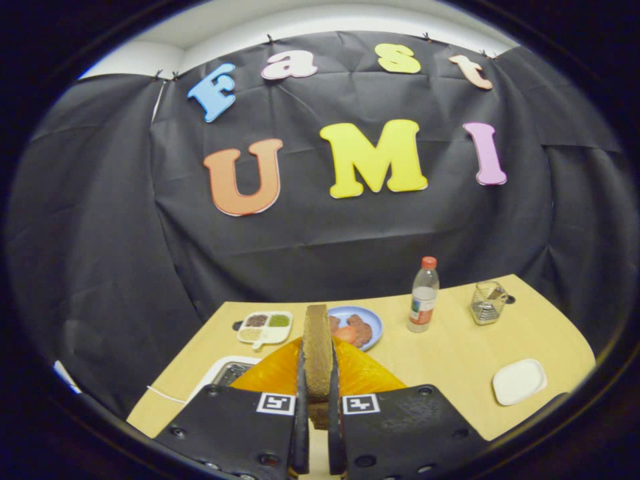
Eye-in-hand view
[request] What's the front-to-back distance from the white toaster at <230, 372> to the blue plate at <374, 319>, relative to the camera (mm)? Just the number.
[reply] 278
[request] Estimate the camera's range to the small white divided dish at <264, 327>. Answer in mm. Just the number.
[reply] 575
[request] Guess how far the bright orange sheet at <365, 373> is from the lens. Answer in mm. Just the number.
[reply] 87
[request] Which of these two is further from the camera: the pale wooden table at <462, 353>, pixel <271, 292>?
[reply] pixel <271, 292>
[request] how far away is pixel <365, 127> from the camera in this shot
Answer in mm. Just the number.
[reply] 659
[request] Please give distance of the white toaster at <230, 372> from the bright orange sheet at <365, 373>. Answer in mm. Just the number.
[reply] 307
